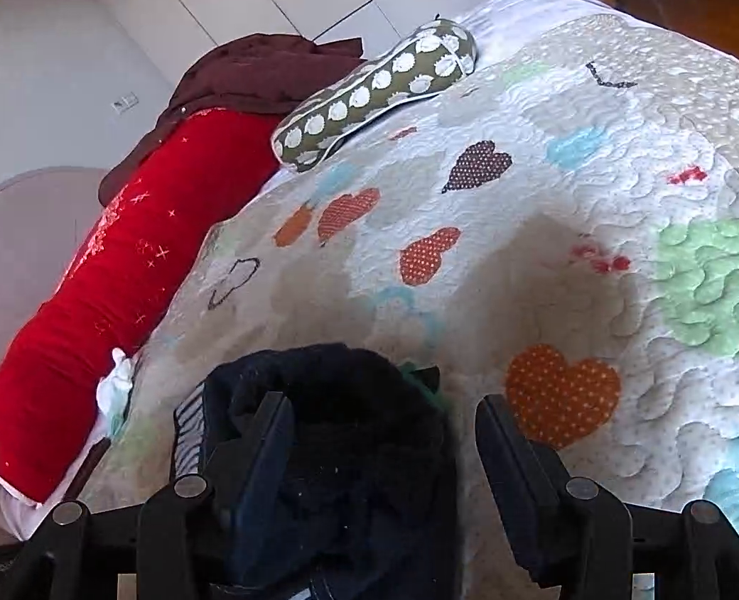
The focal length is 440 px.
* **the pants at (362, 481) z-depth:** 150 mm
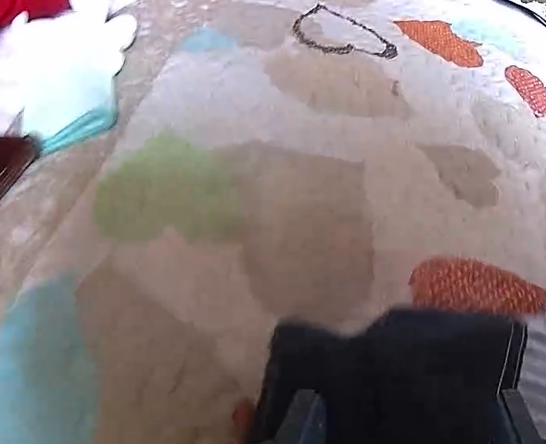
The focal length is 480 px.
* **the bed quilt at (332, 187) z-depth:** 279 mm
